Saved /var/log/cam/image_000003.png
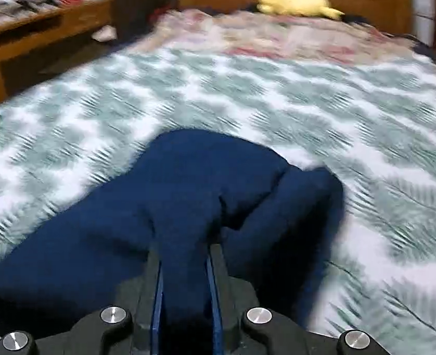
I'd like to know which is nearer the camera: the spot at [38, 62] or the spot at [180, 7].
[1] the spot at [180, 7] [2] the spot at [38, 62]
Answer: 2
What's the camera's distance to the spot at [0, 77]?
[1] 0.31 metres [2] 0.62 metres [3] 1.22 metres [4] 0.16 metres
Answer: 3
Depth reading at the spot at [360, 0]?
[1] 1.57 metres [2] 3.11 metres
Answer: 1
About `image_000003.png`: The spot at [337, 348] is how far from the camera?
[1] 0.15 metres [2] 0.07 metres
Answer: 2
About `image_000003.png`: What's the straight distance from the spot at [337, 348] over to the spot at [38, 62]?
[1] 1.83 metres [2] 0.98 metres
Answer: 1
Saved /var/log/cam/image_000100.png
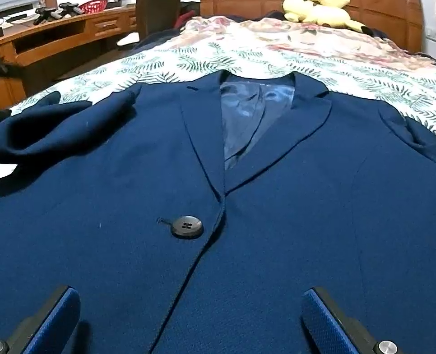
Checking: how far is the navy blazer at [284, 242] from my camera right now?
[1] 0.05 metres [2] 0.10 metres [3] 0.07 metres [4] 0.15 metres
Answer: 4
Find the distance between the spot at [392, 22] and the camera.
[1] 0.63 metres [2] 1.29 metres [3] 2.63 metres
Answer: 2
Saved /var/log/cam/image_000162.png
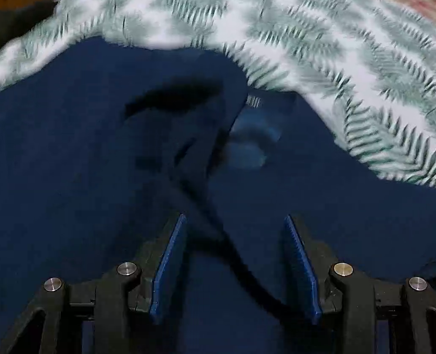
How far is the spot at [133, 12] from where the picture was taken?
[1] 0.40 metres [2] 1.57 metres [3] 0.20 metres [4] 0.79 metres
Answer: 1
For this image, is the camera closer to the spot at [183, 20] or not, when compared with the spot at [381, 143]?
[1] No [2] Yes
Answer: 1
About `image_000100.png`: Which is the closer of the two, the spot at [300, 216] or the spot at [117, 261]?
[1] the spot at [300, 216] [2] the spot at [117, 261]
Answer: 2
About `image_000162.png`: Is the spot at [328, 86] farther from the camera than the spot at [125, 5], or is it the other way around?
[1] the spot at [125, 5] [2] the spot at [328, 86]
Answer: 1
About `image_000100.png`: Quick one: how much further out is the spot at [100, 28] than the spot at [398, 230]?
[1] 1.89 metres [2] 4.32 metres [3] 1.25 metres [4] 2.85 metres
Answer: 3
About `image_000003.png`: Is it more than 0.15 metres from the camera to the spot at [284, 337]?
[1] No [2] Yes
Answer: 1
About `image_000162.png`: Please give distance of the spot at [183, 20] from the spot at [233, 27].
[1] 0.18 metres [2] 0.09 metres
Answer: 2
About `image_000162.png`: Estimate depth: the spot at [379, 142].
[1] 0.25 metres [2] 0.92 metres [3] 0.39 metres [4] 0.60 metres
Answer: 1
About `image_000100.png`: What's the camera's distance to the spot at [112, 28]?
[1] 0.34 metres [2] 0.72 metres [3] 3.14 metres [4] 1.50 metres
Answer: 4
